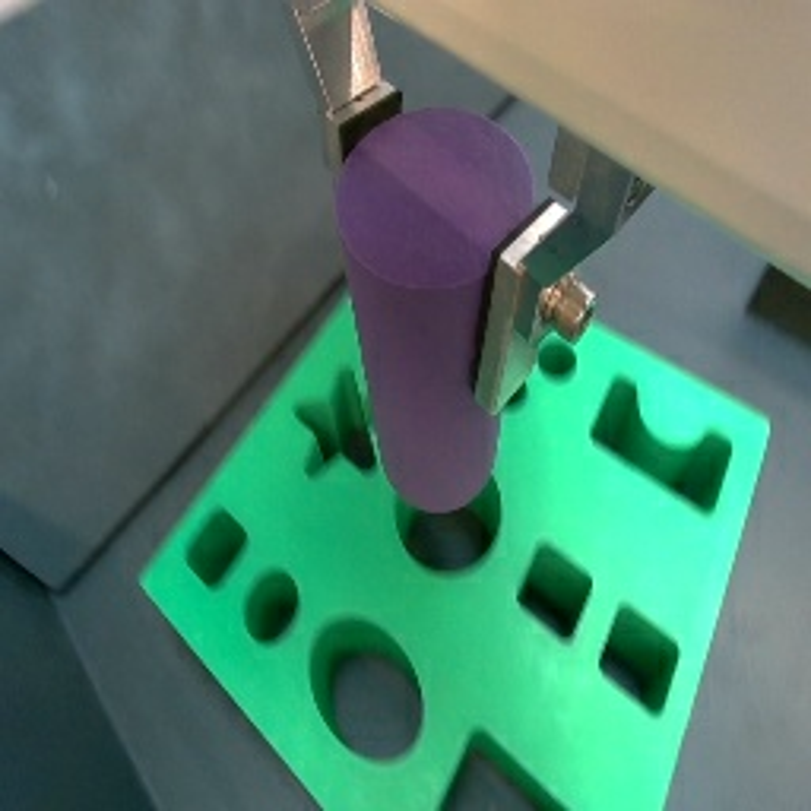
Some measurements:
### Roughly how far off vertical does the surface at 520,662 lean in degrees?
90

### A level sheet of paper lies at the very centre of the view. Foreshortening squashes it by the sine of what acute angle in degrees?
55

